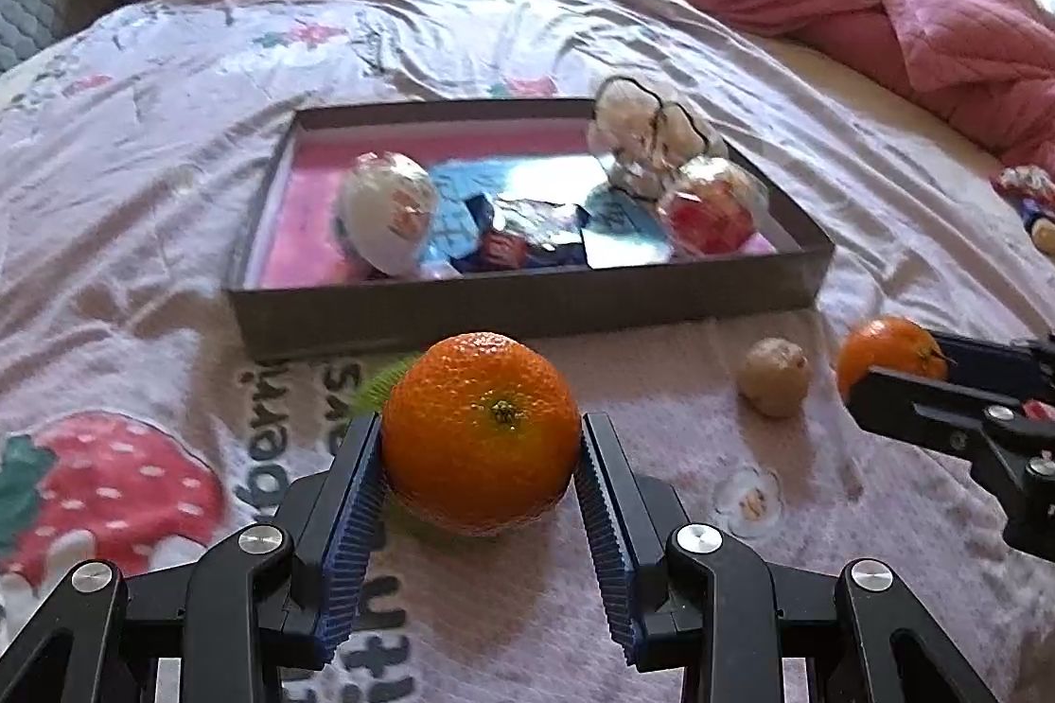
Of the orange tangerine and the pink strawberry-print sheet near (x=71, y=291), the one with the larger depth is the pink strawberry-print sheet.
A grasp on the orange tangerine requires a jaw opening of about 3.7 centimeters.
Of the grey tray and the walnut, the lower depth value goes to the walnut.
